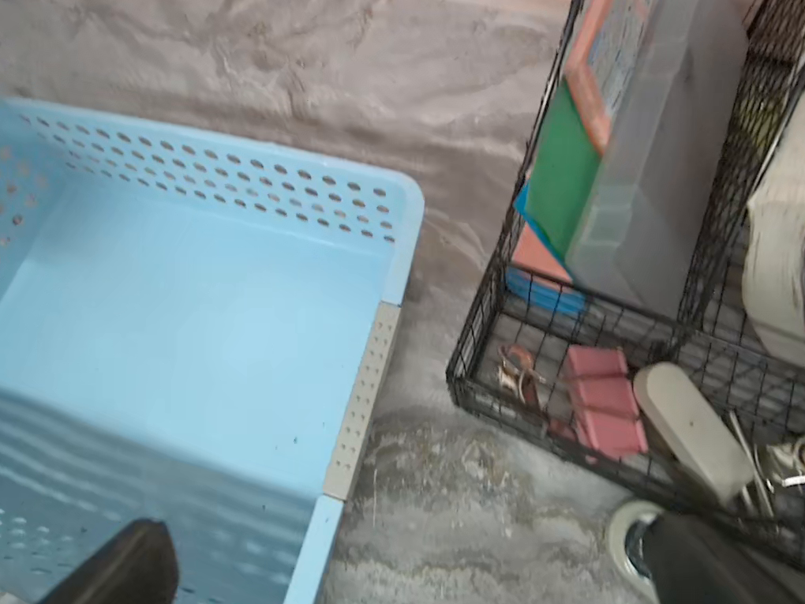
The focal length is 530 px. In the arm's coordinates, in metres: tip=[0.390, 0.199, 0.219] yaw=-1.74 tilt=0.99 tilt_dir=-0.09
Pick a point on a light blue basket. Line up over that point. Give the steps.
Light blue basket: at (141, 364)
Where the gripper would land: (467, 566)
Gap right in the picture ≈ -0.203 m
Gap up in the picture ≈ 0.103 m
Picture right, in the arm's axes = (cos(yaw), sin(yaw)) = (cos(-1.74), sin(-1.74)) = (-0.168, -0.986)
Picture up, in the arm's axes = (-sin(yaw), cos(yaw)) = (0.986, -0.168)
Move = gap right * picture right + gap up * picture up = -0.203 * (-0.168, -0.986) + 0.103 * (0.986, -0.168) = (0.136, 0.183) m
Target = tip + move = (0.390, 0.199) + (0.136, 0.183) = (0.526, 0.382) m
Length of the move = sqrt(0.136^2 + 0.183^2) = 0.228 m
Lined up before the move (within 0.02 m)? 0.228 >= 0.02, so no
